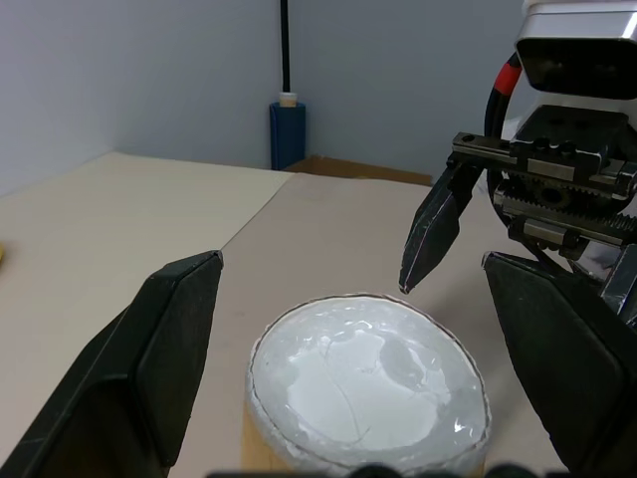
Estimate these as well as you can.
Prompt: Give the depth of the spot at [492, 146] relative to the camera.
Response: 17.4 centimeters

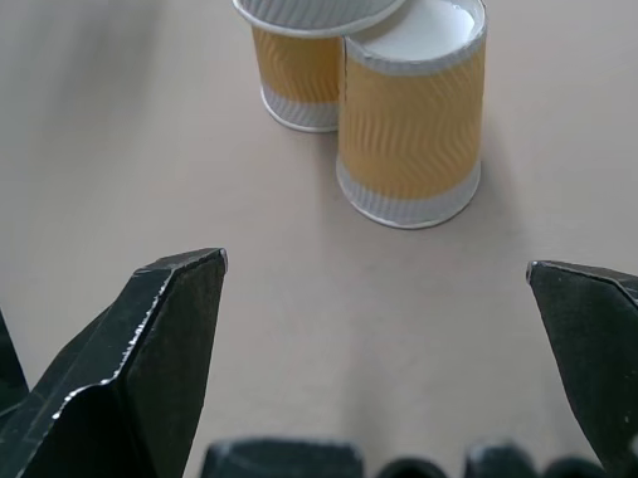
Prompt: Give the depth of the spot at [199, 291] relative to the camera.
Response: 8.6 centimeters

